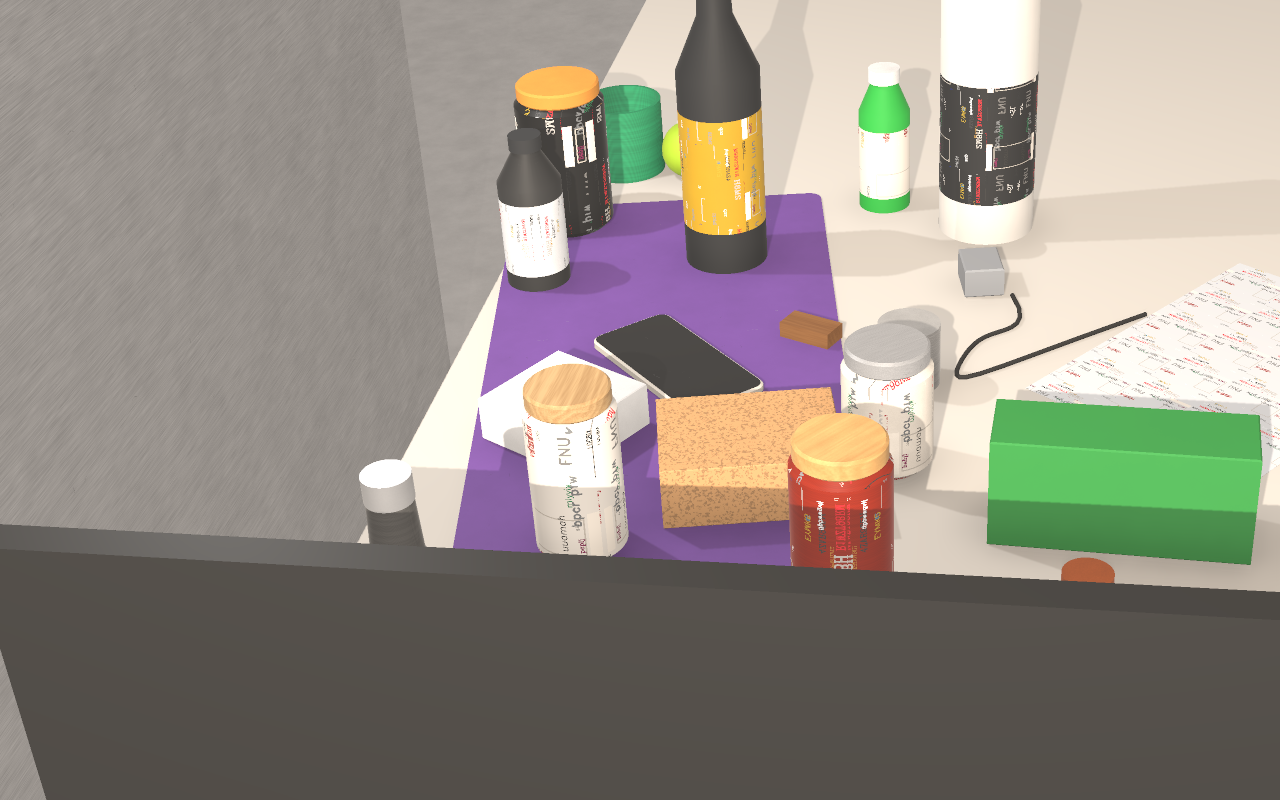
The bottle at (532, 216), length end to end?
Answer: 0.5ft end to end.
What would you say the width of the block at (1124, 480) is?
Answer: 0.3ft or so.
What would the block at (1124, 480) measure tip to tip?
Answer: 0.6ft, roughly.
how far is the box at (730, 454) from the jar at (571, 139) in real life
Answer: About 1.6ft.
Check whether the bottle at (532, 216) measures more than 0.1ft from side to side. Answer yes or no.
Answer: Yes.
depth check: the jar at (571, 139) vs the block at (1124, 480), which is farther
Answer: Farther: the jar
